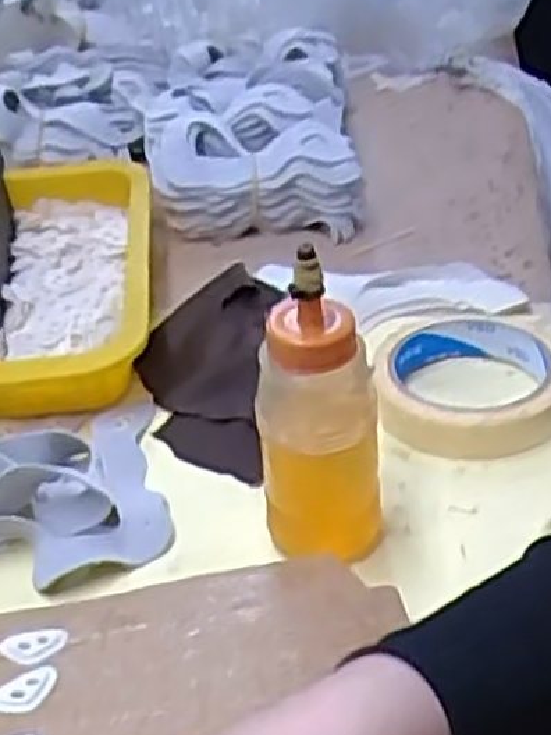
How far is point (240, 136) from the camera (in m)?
0.762
